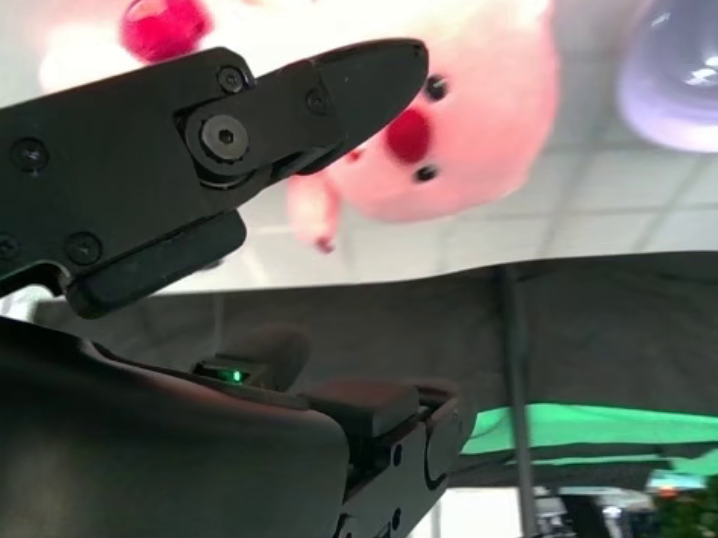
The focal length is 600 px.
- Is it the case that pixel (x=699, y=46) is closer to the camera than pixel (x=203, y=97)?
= no
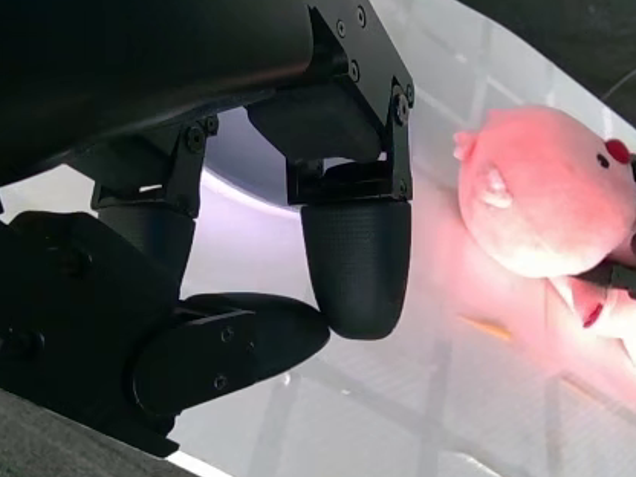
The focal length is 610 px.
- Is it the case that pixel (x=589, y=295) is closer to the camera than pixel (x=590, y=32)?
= yes
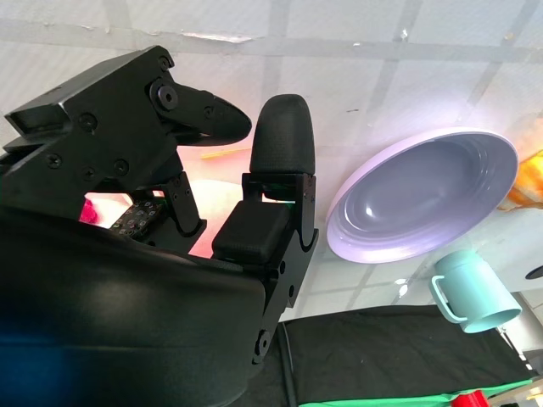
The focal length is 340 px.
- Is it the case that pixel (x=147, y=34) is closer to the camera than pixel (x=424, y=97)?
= yes
